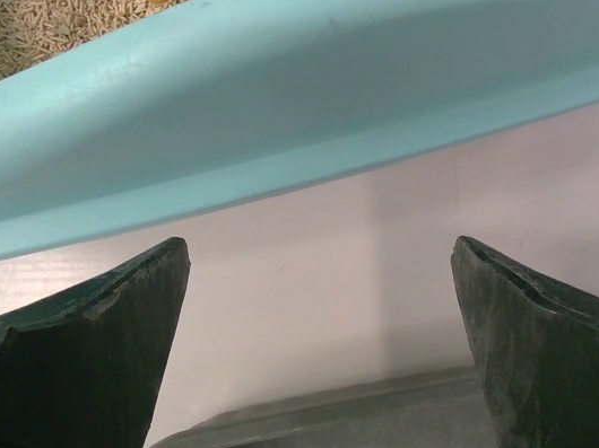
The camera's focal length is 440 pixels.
What's the spacing between the jaw tips and the litter box at (378,53)? Tell me briefly.
Answer: 68 mm.
I need to center on the grey tray at (423,420). Shift left or right? Tell me briefly.
Answer: Right, as far as I can tell.
